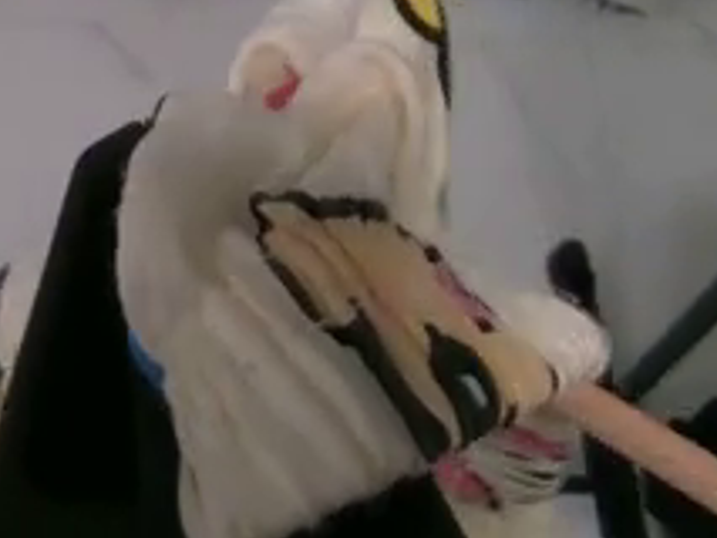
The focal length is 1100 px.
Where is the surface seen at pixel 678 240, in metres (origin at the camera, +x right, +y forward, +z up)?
(0.347, 1.371, 0.036)

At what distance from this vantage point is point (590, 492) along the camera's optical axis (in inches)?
47.39

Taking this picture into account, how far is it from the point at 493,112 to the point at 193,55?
1.229ft

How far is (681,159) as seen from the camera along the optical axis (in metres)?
1.424

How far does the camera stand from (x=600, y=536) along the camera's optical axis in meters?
1.193

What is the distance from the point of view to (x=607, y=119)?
4.715ft

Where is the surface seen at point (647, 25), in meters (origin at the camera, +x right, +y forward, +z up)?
(0.355, 1.509, 0.313)

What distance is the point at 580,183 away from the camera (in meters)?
1.388

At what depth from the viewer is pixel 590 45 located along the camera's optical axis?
4.865ft

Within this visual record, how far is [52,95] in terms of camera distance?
1334 mm

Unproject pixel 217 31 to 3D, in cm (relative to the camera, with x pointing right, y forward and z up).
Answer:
(-18.1, 140.9, 30.7)

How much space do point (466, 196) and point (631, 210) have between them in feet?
0.613

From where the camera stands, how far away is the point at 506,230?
4.410ft

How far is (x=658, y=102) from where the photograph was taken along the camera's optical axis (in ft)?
4.784
